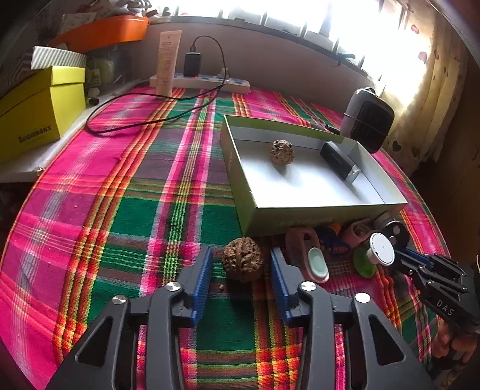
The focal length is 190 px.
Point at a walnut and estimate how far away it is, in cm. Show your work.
Location: (281, 152)
Opposite edges: (282, 139), (282, 166)
Size in pixels = 166 - 139 = 27 px
Real size ~ 3.1 cm
Distance from the camera = focal length * real size / size in pixels = 190 * 3.1 / 27 = 21.8 cm
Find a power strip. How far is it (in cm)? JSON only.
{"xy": [201, 82], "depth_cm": 37.0}
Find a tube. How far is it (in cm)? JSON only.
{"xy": [168, 63], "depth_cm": 25.5}
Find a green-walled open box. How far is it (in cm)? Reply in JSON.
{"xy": [252, 192], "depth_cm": 12.2}
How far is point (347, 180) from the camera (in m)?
0.227
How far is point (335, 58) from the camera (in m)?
0.444
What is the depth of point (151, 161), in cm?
18.0
